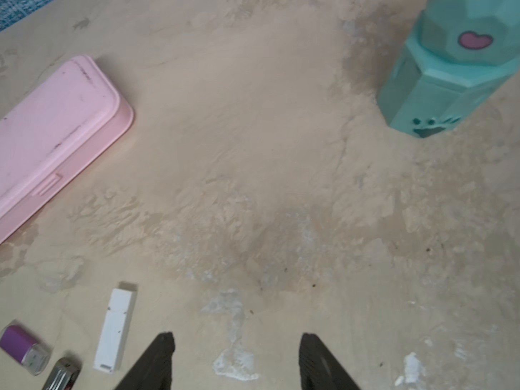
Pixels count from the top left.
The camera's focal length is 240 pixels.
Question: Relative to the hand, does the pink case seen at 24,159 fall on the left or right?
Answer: left

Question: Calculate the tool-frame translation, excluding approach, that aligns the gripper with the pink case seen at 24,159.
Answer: left by 19.5 centimetres, up by 3.0 centimetres

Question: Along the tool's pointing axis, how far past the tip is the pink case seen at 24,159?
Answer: approximately 15.2 centimetres

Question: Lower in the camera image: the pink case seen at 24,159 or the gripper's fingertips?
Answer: the gripper's fingertips

